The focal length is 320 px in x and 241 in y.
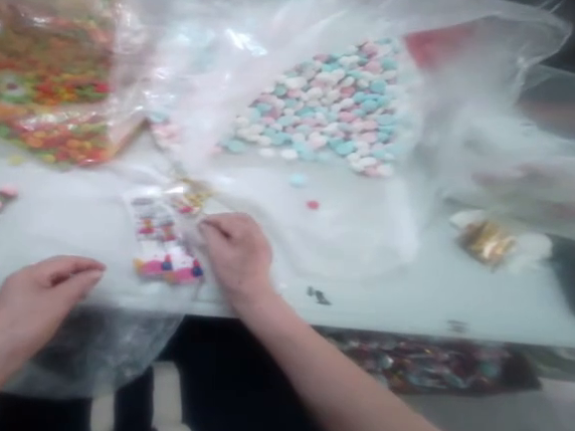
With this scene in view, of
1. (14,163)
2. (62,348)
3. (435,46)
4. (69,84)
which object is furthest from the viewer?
(435,46)

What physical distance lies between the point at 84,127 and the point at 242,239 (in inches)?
11.96

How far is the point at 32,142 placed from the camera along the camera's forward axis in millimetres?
351

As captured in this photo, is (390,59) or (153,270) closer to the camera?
(153,270)

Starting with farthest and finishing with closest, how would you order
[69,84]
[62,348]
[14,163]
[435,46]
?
[435,46] > [69,84] > [14,163] > [62,348]

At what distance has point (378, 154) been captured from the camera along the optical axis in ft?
2.148

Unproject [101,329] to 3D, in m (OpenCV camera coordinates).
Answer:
(-0.187, 0.159, 0.325)

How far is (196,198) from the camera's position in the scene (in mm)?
462

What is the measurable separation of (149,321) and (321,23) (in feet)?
1.886

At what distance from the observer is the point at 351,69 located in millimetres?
623

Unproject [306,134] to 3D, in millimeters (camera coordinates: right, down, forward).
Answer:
(37, -195, 617)

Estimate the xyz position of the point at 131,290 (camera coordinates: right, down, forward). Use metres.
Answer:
(-0.176, 0.120, 0.367)

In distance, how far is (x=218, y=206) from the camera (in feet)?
1.568

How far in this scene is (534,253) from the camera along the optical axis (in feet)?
2.337

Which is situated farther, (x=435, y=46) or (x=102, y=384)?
(x=435, y=46)

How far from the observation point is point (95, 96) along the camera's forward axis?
0.422m

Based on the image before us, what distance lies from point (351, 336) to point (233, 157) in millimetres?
509

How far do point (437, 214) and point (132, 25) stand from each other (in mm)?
670

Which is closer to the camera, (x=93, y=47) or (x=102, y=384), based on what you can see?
(x=102, y=384)

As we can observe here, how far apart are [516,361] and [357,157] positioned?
2.140 ft

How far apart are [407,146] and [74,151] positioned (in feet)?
1.886

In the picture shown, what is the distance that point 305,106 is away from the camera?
0.619 m

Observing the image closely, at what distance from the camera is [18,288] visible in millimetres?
222
